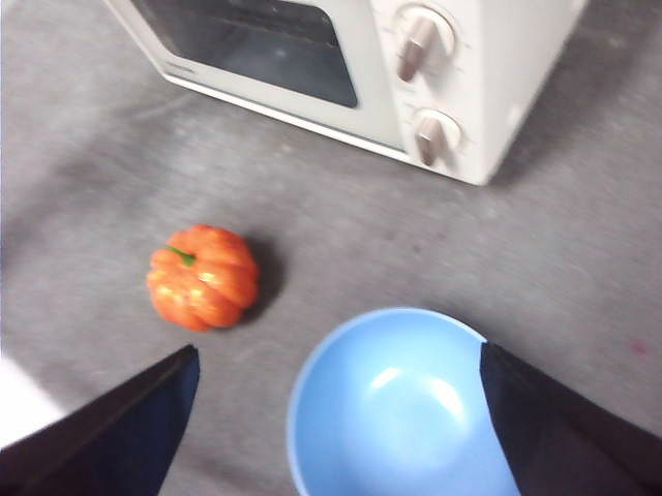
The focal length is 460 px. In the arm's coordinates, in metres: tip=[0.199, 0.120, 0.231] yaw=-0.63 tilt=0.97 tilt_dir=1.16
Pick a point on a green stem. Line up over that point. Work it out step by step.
Green stem: pixel (187, 258)
Going straight down, the gripper lands at: (436, 466)
Gap right in the image ≈ -0.162 m
Gap up in the image ≈ 0.138 m
Image right, in the arm's axes = (cos(yaw), sin(yaw)) = (cos(-0.63), sin(-0.63)) = (0.808, -0.589)
Image up, in the arm's axes = (-sin(yaw), cos(yaw)) = (0.589, 0.808)
Move = gap right × image right + gap up × image up = -0.162 × (0.808, -0.589) + 0.138 × (0.589, 0.808) = (-0.050, 0.207) m
New position = tip + move = (0.199, 0.120) + (-0.050, 0.207) = (0.149, 0.327) m
Length of the move = √((-0.050)² + 0.207²) = 0.213 m
Lined up before the move (within 0.02 m)? 0.213 ≥ 0.02, so no
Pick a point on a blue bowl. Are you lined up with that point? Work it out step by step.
Blue bowl: pixel (389, 413)
Going straight down, the gripper lands at: (436, 466)
Gap right in the image ≈ -0.027 m
Gap up in the image ≈ 0.031 m
Image right, in the arm's axes = (cos(yaw), sin(yaw)) = (cos(-0.63), sin(-0.63)) = (0.808, -0.589)
Image up, in the arm's axes = (-sin(yaw), cos(yaw)) = (0.589, 0.808)
Move = gap right × image right + gap up × image up = -0.027 × (0.808, -0.589) + 0.031 × (0.589, 0.808) = (-0.004, 0.041) m
New position = tip + move = (0.199, 0.120) + (-0.004, 0.041) = (0.195, 0.161) m
Length of the move = √((-0.004)² + 0.041²) = 0.041 m
Lined up (within 0.02 m)? 0.041 ≥ 0.02, so no
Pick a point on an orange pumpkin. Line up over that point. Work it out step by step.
Orange pumpkin: pixel (203, 276)
Going straight down, the gripper lands at: (436, 466)
Gap right in the image ≈ -0.151 m
Gap up in the image ≈ 0.124 m
Image right, in the arm's axes = (cos(yaw), sin(yaw)) = (cos(-0.63), sin(-0.63)) = (0.808, -0.589)
Image up, in the arm's axes = (-sin(yaw), cos(yaw)) = (0.589, 0.808)
Move = gap right × image right + gap up × image up = -0.151 × (0.808, -0.589) + 0.124 × (0.589, 0.808) = (-0.049, 0.189) m
New position = tip + move = (0.199, 0.120) + (-0.049, 0.189) = (0.150, 0.309) m
Length of the move = √((-0.049)² + 0.189²) = 0.195 m
Lined up before the move (within 0.02 m)? 0.195 ≥ 0.02, so no
